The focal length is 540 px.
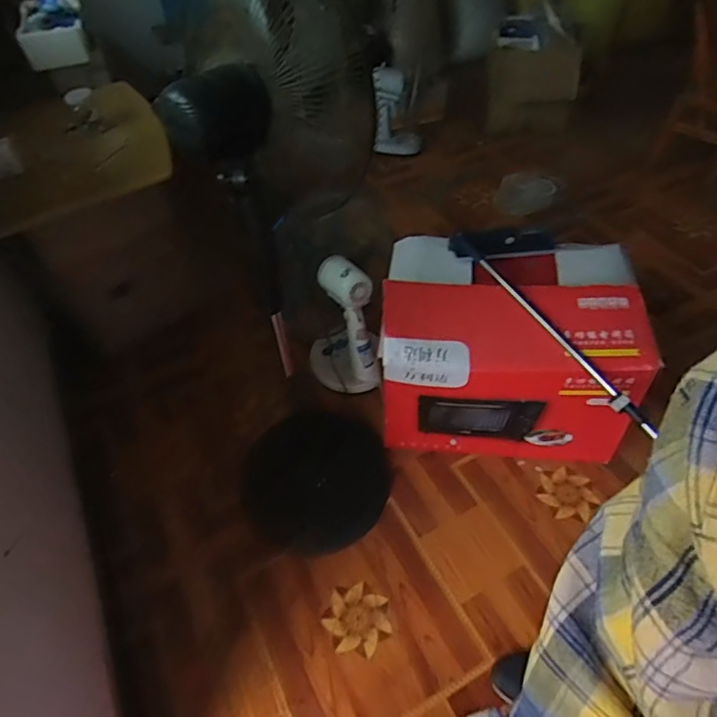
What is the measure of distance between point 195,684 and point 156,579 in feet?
0.87

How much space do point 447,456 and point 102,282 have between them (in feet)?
3.83

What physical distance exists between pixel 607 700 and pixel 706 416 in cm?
20.2

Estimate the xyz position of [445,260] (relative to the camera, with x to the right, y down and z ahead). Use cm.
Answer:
(22.5, -25.4, 139.8)

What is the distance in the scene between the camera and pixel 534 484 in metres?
1.47

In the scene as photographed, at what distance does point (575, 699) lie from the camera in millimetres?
328

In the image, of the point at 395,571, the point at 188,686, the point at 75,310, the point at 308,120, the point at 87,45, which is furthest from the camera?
the point at 87,45

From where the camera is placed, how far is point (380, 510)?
4.677ft

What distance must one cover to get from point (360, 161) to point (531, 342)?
1.954 ft

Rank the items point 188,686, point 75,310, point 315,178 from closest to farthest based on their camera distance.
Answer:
point 315,178
point 188,686
point 75,310

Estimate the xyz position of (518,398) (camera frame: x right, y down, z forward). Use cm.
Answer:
(37.7, 9.2, 129.2)

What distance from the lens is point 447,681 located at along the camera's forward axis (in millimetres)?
1184

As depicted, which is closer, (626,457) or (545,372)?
(545,372)

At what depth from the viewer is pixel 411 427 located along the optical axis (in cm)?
147.6

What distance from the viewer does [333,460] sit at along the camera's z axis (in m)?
1.46

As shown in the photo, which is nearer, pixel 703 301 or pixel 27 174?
pixel 27 174

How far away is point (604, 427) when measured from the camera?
4.463ft

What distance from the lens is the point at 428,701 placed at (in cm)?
116.0

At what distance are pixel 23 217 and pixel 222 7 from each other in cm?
100.4

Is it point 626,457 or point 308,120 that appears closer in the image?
point 308,120

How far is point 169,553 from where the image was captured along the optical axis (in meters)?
1.41

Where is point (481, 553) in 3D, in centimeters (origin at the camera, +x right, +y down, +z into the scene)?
(29.9, 47.2, 135.5)

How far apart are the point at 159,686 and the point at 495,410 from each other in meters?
0.95
